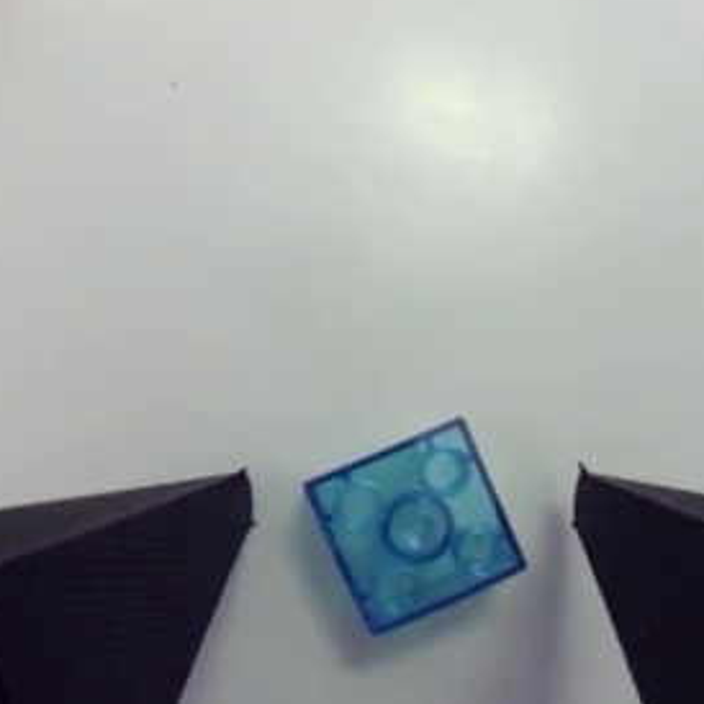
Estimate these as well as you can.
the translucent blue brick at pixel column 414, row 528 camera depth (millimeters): 100
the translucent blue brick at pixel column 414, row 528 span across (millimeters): 31
